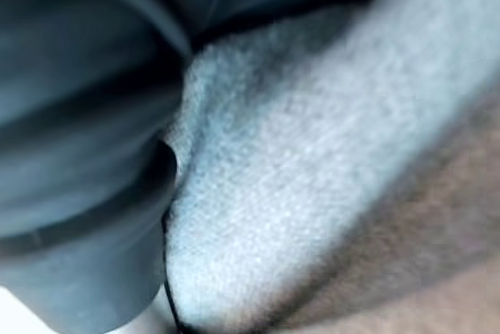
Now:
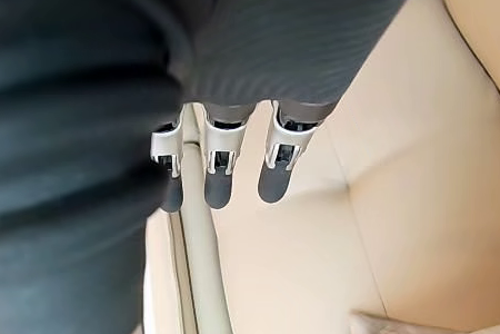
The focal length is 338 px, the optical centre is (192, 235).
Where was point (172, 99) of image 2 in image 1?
on the gripper
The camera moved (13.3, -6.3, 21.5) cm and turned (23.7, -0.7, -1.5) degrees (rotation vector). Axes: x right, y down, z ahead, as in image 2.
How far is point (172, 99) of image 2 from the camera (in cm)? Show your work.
Match in image 1: it moves with the camera, so can't triangulate
Depth by eye ≈ 6.1 cm
